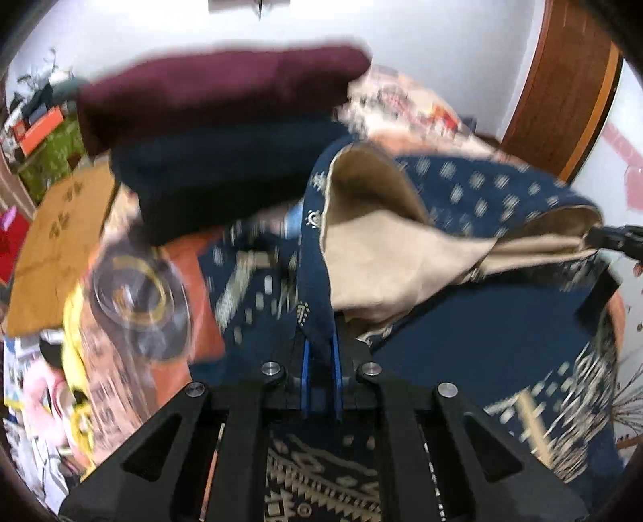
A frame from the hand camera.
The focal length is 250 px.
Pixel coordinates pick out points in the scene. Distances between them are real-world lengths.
The direct distance between the spot at (417, 260) and the spot at (134, 238) works out to 27.7 centimeters.
The distance separating the spot at (306, 329) and the spot at (491, 105) is roughly 229.5 centimeters.
Of the spot at (397, 391) and the spot at (306, 329), nearest the camera position is the spot at (397, 391).
The spot at (417, 260) sits 13.9 centimeters from the camera.
The spot at (134, 238) is at a depth of 21.6 centimeters.
Along the camera's viewing axis, the spot at (152, 270) is 19.9 centimeters out.
The range from the camera to the spot at (491, 105) is 137.5 centimeters.
From the viewpoint of this photo, the spot at (235, 274) is 21.2 centimeters away.
